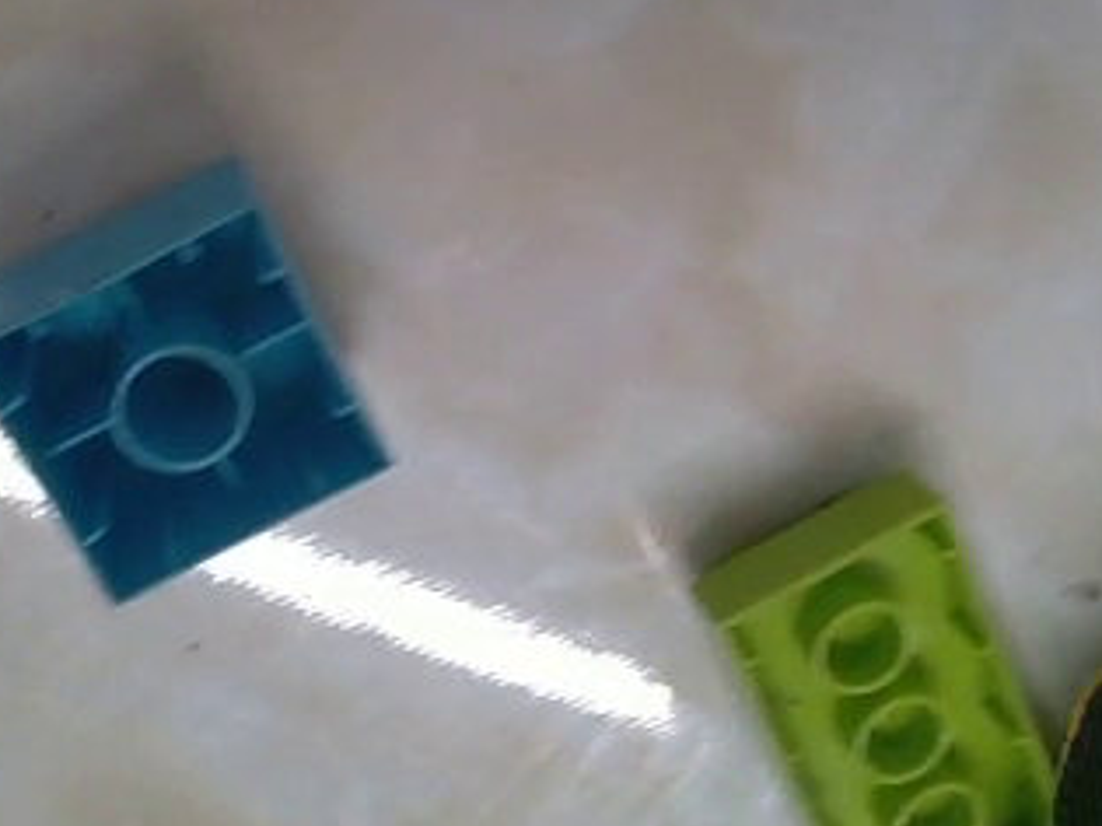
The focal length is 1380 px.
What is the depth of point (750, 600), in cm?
16.4
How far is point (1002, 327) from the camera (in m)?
0.17
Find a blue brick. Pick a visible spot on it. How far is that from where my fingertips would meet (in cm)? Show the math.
Where the fingertips would meet: at (384, 724), depth ≈ 9.4 cm
Blue brick: at (152, 358), depth ≈ 13.2 cm
Ahead = object depth - fingertip depth = 13.2 - 9.4 = 3.8 cm
Right of the fingertips ≈ -2.2 cm
Down from the fingertips ≈ -2.1 cm
Total distance = sqrt(ahead^2 + right^2 + down^2) = sqrt(3.8^2 + (-2.2)^2 + (-2.1)^2) = 4.9 cm
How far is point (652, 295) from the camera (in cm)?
16.4
